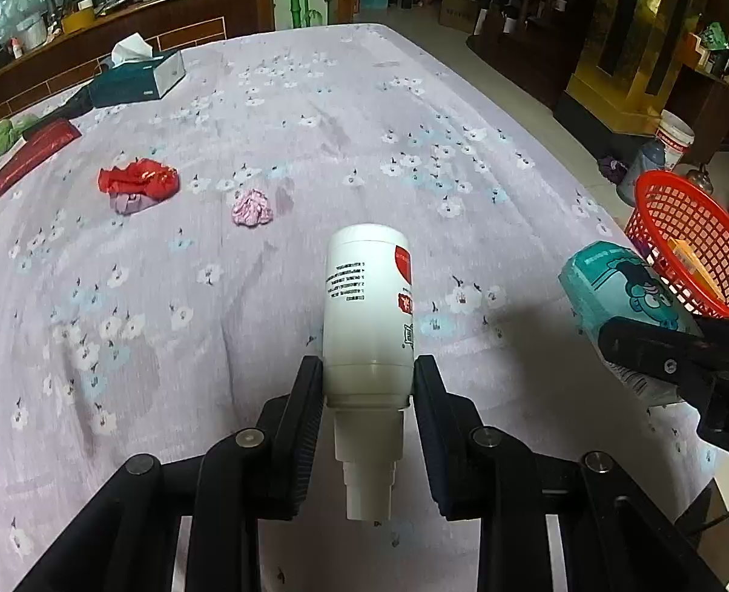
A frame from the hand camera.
Between the spot at pixel (x=640, y=60) and the spot at pixel (x=610, y=72), the nearer to the camera turns out to be the spot at pixel (x=640, y=60).
Between the spot at pixel (x=614, y=94) and the spot at pixel (x=384, y=236), the nearer to the camera turns out to be the spot at pixel (x=384, y=236).
Between the spot at pixel (x=574, y=3) and the spot at pixel (x=195, y=177), the nearer to the camera turns out to be the spot at pixel (x=195, y=177).
The image puts the spot at pixel (x=215, y=134) at a depth of 37 cm.
A straight line from the spot at pixel (x=574, y=3) to the spot at pixel (x=614, y=94) would be 155 cm long.
